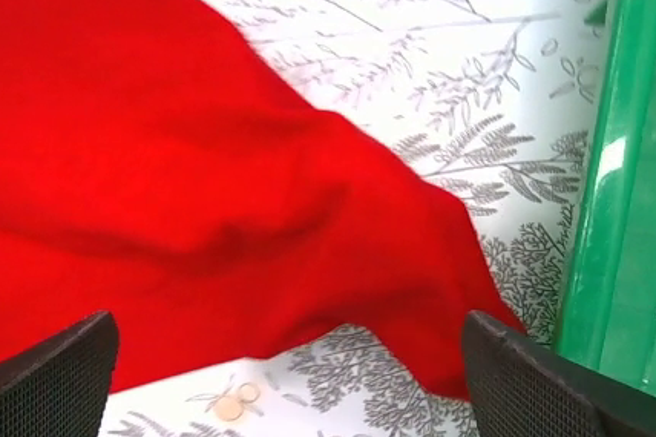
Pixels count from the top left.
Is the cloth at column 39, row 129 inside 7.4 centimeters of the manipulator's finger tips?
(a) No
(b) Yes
(a)
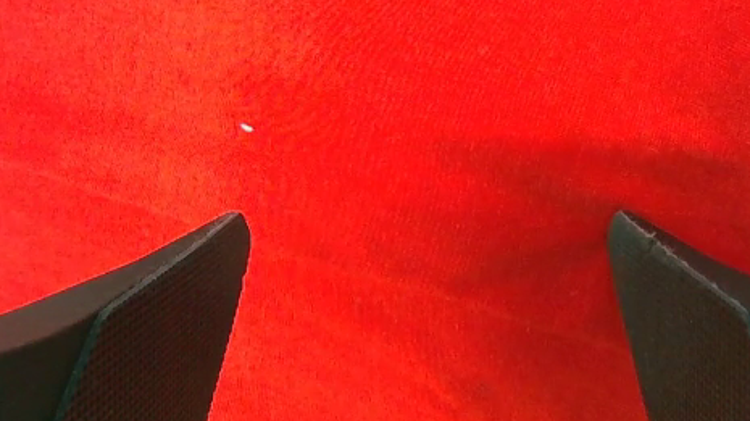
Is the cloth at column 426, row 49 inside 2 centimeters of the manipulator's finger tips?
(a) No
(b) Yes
(a)
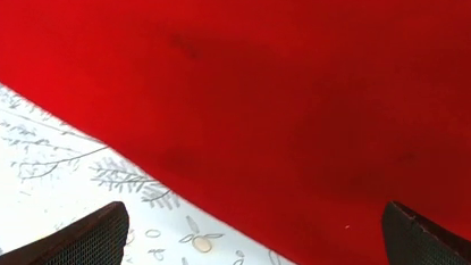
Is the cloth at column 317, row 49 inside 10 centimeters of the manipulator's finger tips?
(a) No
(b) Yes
(b)
